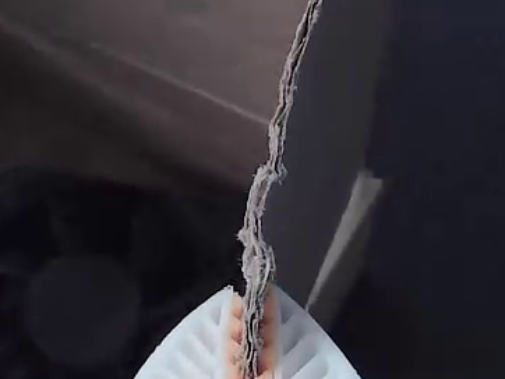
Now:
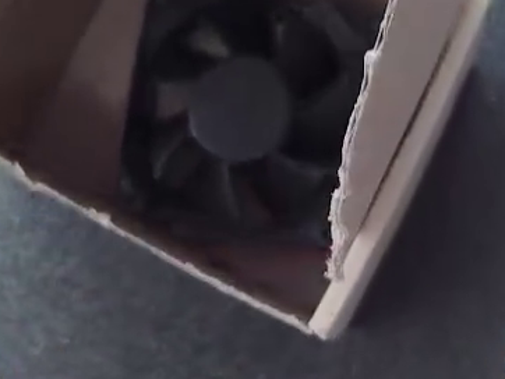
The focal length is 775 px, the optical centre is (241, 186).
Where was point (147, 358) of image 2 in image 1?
out of view
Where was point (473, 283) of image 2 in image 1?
out of view
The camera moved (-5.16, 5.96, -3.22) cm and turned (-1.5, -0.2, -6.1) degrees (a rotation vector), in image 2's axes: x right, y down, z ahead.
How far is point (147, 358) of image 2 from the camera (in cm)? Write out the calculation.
Match in image 1: out of view, so can't triangulate
Depth by eye ~ 32.3 cm
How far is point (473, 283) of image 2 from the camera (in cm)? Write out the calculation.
Match in image 1: out of view, so can't triangulate
Depth by eye ~ 29.9 cm
